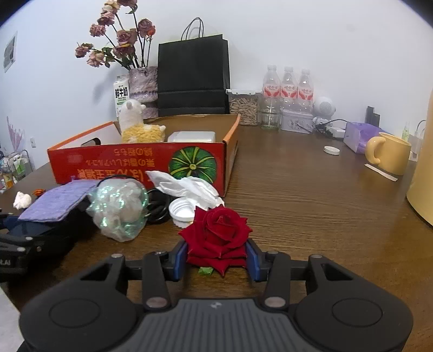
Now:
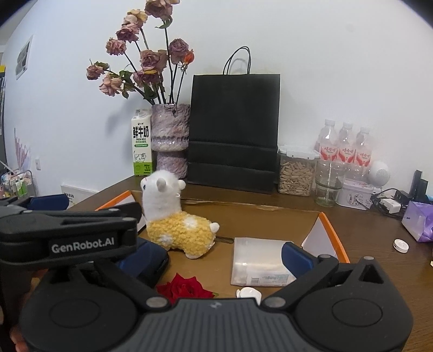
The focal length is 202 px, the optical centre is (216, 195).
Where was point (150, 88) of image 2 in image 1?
[127, 58]
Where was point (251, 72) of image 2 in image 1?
[203, 36]
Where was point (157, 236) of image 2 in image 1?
[128, 139]
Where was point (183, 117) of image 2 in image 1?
[153, 76]
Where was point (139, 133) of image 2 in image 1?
[120, 93]
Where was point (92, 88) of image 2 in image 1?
[79, 65]
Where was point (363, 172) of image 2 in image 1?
[308, 106]
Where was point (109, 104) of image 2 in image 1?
[95, 77]
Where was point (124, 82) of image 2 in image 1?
[105, 55]
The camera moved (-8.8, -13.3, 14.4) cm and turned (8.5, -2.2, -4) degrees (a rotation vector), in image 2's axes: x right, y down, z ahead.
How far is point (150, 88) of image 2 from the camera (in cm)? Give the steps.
Same point in image 1: (127, 58)
Lens distortion: too large to triangulate
Depth by eye ≈ 54.3 cm
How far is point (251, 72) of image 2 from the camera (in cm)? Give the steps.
Same point in image 1: (203, 36)
Lens distortion: too large to triangulate
Depth by eye ≈ 54.7 cm
